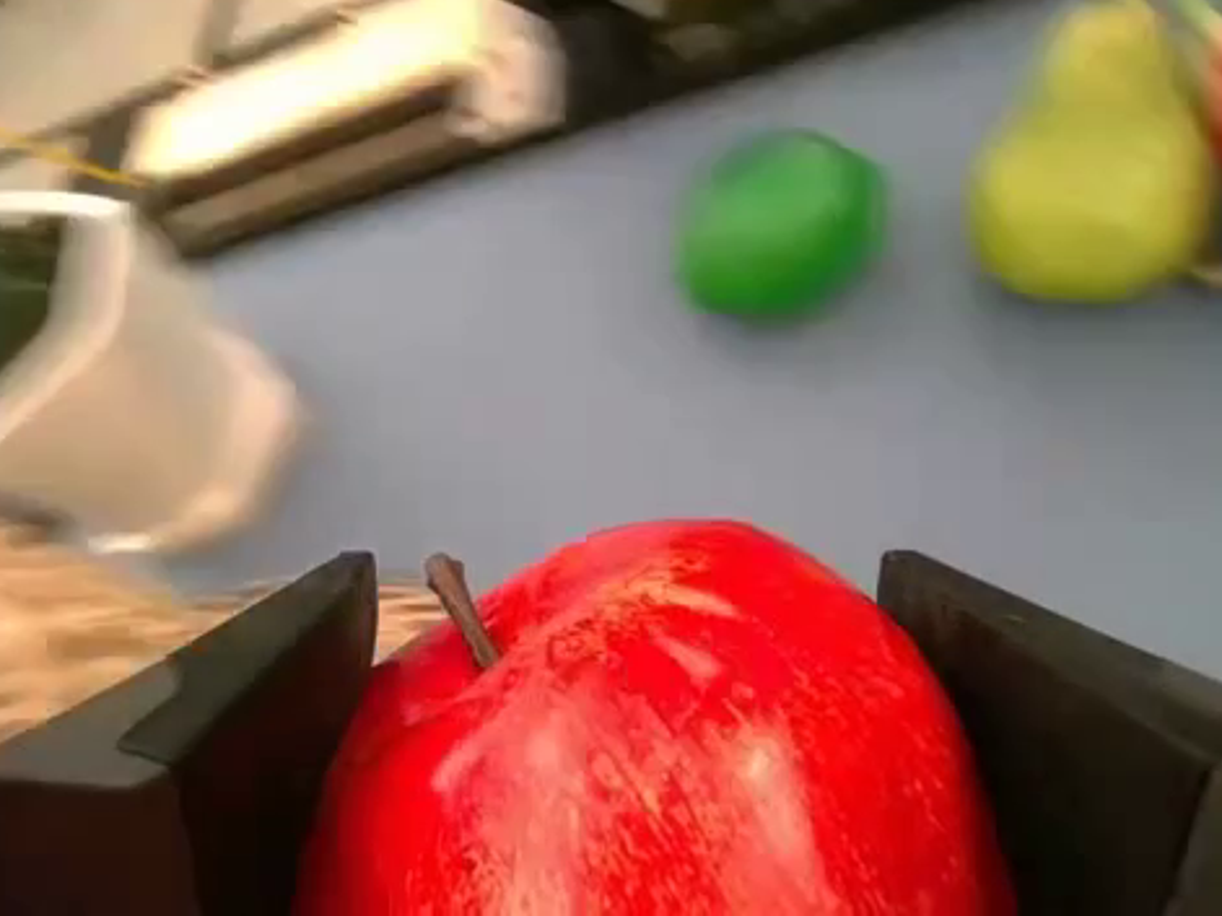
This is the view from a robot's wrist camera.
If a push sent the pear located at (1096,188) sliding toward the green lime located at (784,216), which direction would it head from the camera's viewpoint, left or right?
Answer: left
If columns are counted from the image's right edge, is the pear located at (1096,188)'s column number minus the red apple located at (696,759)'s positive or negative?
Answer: negative
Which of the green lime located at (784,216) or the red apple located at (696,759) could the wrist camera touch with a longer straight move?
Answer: the green lime
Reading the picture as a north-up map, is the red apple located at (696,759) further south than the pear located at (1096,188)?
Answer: yes
